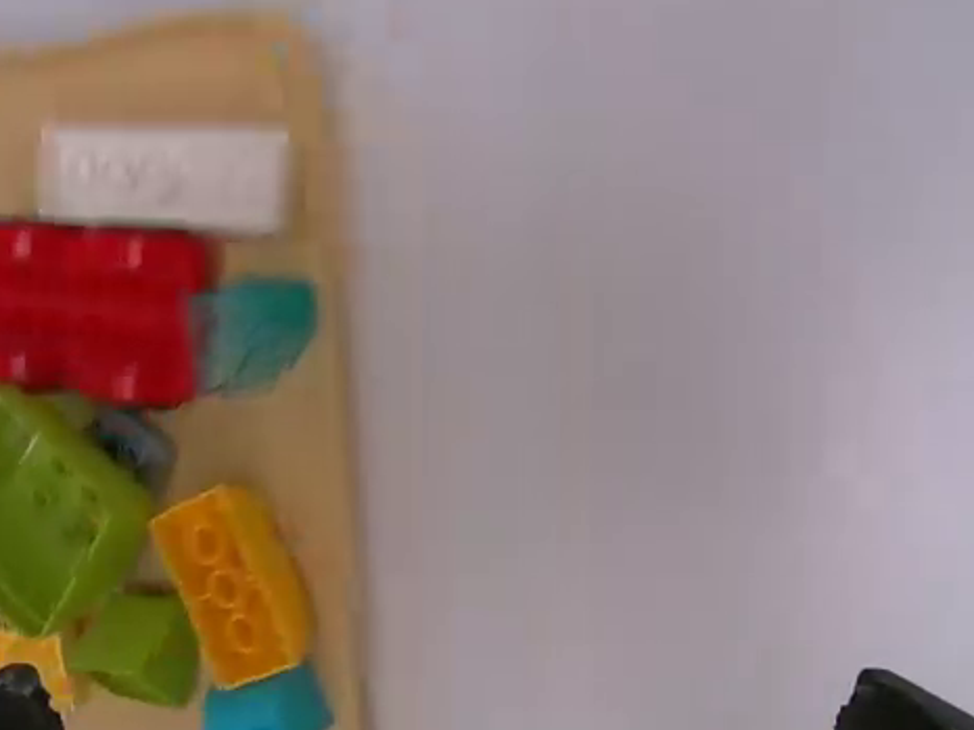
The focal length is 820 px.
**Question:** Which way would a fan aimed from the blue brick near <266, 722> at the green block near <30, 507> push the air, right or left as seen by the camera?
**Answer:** left

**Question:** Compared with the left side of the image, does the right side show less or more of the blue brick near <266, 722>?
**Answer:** less

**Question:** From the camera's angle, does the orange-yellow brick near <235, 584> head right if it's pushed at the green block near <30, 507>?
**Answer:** no

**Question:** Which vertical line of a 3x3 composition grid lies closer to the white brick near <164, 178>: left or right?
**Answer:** left

